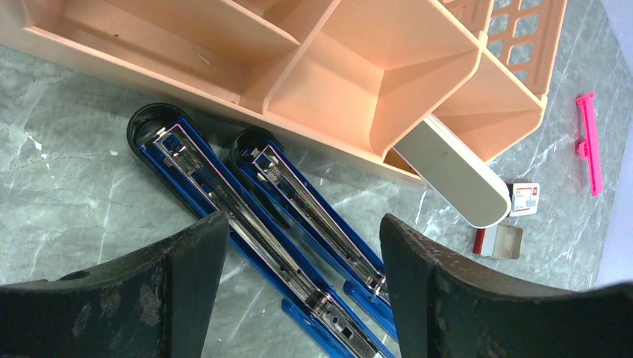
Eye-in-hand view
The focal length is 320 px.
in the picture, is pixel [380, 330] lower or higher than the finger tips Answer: lower
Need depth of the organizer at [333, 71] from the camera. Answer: around 182mm
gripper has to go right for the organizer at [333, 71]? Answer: yes
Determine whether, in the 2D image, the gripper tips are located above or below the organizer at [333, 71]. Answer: below
